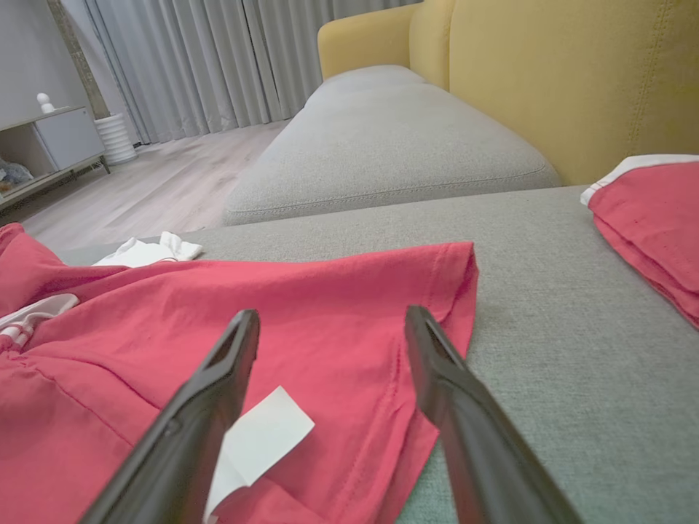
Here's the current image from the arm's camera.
The spot at pixel (338, 269) sits 21.1 centimeters from the camera.
Relative to the camera, the spot at pixel (398, 26) sits at a depth of 240.3 centimeters.
Taking depth into account, the spot at pixel (338, 269) and the spot at pixel (288, 33) are 364.7 centimeters apart.
The Euclidean distance from the spot at pixel (254, 427) to the spot at pixel (46, 73) measures 359.4 centimeters.
